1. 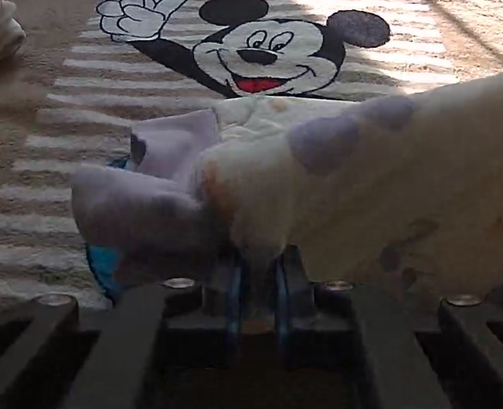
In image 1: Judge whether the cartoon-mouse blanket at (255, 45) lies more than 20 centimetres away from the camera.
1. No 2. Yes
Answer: 2
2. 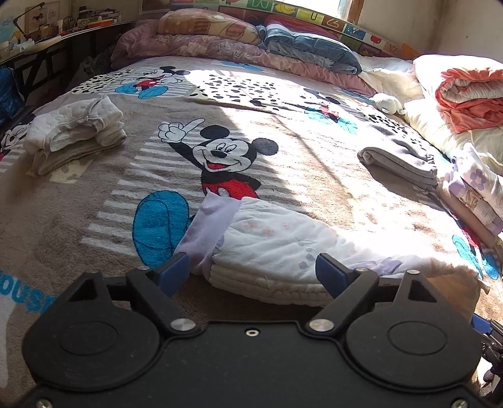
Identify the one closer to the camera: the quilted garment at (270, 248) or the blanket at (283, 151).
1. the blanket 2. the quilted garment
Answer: 2
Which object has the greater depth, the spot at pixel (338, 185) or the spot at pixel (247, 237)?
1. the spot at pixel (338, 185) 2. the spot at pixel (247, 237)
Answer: 1
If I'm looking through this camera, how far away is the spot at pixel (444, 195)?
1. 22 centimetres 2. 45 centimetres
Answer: 2
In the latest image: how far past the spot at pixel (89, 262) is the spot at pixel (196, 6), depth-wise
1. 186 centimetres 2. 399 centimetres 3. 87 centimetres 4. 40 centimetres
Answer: 3
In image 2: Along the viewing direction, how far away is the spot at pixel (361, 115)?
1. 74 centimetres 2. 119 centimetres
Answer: 1
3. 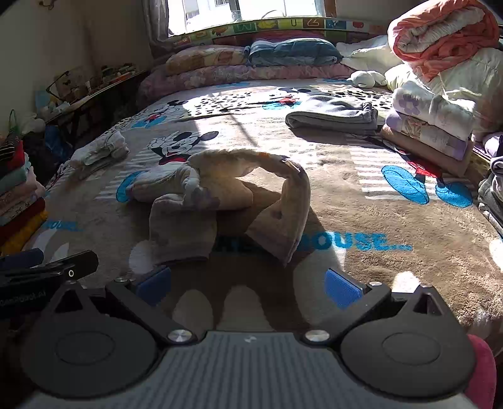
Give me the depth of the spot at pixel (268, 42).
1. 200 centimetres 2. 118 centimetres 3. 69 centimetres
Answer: 2
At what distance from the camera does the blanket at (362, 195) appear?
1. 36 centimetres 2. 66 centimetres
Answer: 1
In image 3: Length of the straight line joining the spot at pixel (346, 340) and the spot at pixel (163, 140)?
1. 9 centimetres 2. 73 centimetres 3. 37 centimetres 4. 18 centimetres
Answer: 2
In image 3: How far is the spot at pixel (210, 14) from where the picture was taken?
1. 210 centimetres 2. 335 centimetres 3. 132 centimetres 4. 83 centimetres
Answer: 3
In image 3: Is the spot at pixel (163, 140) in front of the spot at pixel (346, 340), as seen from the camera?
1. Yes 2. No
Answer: 2
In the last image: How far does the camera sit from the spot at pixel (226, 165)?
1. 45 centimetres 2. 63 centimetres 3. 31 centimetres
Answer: 3
